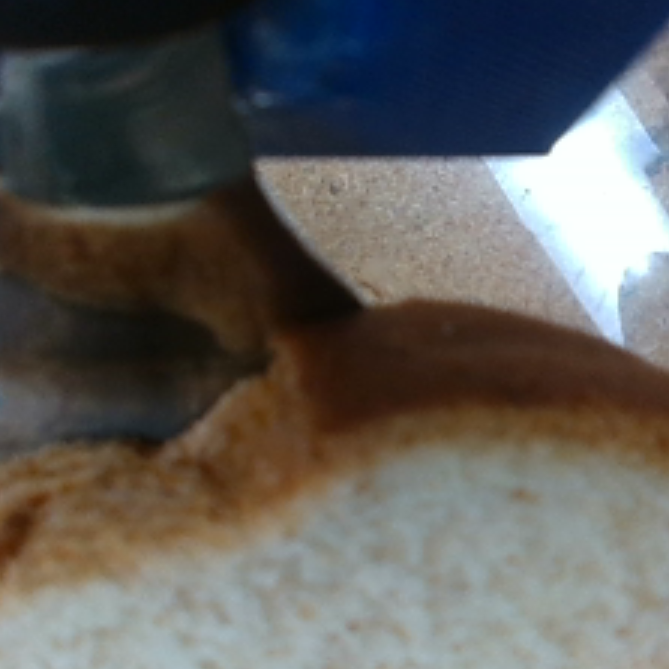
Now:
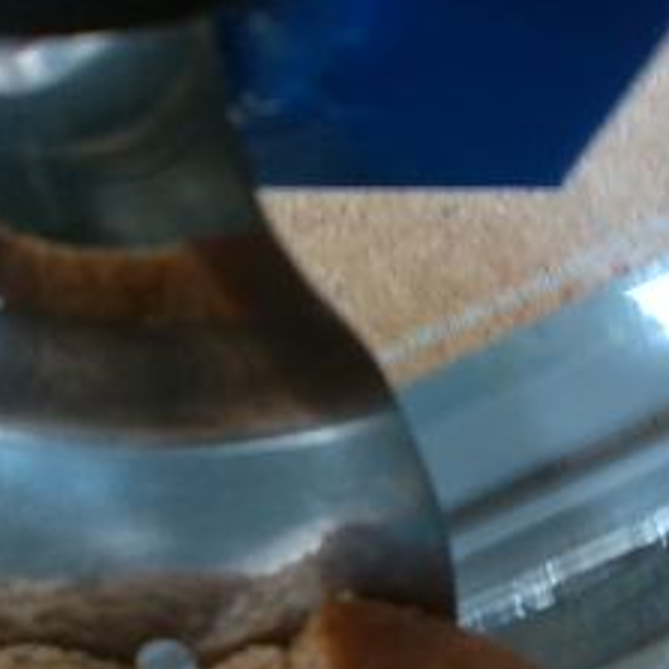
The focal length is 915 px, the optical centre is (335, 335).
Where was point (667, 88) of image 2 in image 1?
out of view
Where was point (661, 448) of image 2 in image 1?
out of view
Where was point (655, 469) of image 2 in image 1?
out of view
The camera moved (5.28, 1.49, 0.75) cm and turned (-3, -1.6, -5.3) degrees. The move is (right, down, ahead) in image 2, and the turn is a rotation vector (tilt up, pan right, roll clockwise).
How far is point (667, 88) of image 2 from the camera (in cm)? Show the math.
Match in image 1: out of view, so can't triangulate
Depth: about 21.9 cm
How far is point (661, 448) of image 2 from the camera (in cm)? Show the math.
Match in image 1: out of view, so can't triangulate
Depth: about 13.9 cm
